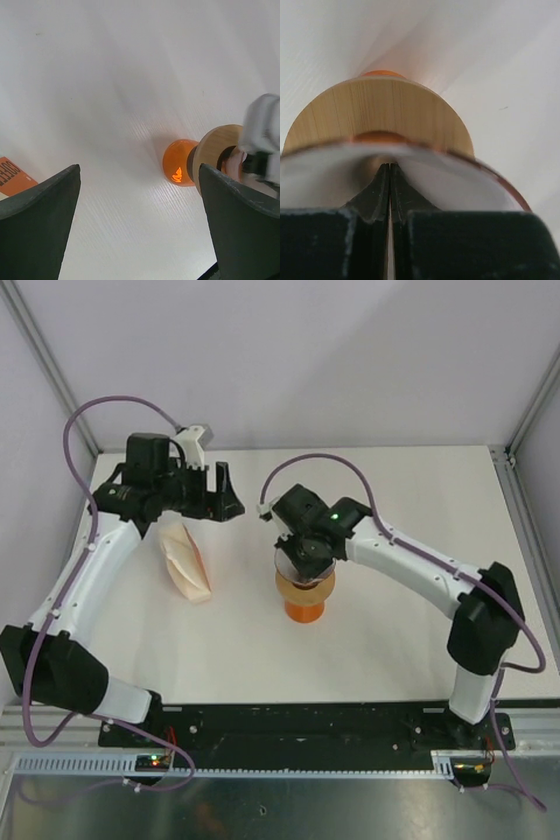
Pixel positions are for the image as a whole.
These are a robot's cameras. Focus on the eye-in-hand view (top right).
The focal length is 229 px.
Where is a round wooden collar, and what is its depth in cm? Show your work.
Location: (377, 108)
Edge pixels: (298, 114), (459, 116)
Apparent size = √((459 - 298)² + (116 - 114)²) = 161 px
Real size ≈ 9.5 cm
Distance from the camera = focal length × real size / apparent size = 229 × 9.5 / 161 = 13.5 cm
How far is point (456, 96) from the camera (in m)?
0.268
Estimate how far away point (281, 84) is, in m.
0.255
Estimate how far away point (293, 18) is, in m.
0.228
